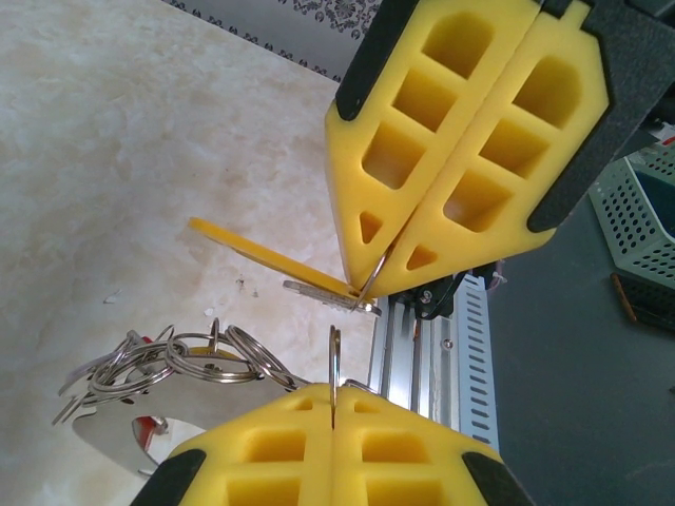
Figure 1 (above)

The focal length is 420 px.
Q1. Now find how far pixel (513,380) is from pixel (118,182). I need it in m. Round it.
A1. 0.42 m

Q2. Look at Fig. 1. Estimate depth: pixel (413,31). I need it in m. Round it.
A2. 0.08 m

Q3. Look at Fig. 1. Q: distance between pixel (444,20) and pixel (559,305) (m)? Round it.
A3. 0.51 m

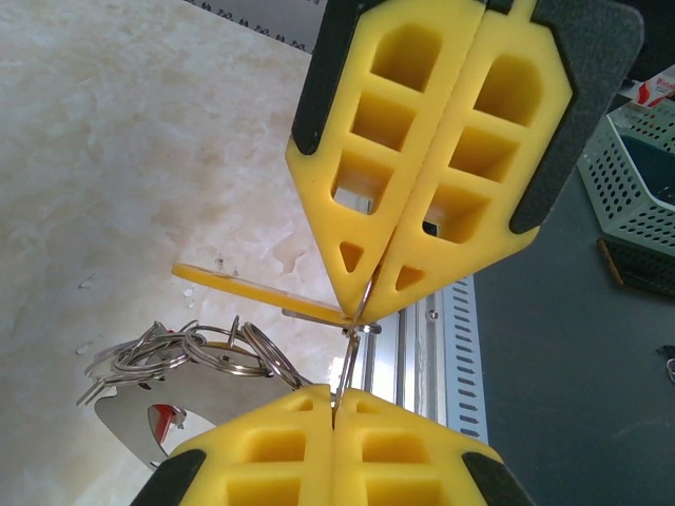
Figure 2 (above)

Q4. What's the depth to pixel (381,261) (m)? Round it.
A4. 0.09 m

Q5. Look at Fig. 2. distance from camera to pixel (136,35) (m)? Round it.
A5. 0.49 m

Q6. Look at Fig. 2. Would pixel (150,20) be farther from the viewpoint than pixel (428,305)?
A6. yes

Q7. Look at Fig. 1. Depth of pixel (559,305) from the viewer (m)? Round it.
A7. 0.50 m

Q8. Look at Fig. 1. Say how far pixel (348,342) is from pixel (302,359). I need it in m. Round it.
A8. 0.05 m

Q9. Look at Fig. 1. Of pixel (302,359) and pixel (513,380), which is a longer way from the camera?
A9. pixel (513,380)

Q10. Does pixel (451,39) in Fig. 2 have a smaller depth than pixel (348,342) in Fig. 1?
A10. yes

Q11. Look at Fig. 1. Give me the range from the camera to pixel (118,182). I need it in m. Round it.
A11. 0.37 m

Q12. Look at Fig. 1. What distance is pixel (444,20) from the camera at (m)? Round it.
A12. 0.08 m

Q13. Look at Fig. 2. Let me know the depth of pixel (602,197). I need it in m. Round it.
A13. 0.60 m

